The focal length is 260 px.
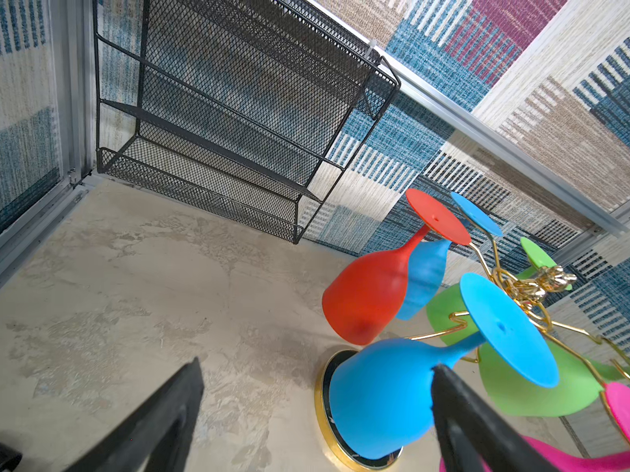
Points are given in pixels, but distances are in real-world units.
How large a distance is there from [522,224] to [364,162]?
19.63 inches

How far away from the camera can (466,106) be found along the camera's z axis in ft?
1.635

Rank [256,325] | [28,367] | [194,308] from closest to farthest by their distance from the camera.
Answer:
[28,367] < [194,308] < [256,325]

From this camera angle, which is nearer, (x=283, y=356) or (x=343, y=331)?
(x=343, y=331)

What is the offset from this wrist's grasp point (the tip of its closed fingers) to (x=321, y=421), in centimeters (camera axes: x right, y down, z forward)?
(0.9, 19.6, 28.3)

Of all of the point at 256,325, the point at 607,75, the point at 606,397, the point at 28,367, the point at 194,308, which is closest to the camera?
the point at 606,397

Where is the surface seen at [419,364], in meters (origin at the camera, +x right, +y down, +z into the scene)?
(0.086, 0.098, 0.219)

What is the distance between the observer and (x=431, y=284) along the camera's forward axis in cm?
38.8

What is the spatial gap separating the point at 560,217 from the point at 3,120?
113.0 cm

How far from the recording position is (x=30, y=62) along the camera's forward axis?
343 mm

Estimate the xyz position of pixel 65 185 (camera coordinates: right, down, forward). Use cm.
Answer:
(-44.0, -8.5, 46.6)

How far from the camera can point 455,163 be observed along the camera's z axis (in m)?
0.582

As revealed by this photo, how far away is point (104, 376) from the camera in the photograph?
30.8cm

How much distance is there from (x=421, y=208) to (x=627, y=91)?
0.592m

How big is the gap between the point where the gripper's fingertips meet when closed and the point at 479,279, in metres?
0.170

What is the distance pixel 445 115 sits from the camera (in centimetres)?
44.9

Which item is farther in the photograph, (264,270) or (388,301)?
(264,270)

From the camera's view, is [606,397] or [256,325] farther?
[256,325]

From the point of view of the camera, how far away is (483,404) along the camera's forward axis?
0.071m

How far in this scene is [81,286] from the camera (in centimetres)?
35.6

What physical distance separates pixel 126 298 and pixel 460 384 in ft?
1.397

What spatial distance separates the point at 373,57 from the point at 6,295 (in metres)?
0.557

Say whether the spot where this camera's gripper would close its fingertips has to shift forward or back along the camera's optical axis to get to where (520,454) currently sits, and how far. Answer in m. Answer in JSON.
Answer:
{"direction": "back", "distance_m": 0.038}

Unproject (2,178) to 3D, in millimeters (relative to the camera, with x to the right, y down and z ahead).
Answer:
(-429, -74, 361)

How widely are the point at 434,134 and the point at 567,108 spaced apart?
10.09 inches

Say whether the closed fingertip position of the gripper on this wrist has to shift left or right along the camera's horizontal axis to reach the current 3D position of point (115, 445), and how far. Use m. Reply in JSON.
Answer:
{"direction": "left", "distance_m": 0.046}

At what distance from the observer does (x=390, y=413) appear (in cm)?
21.3
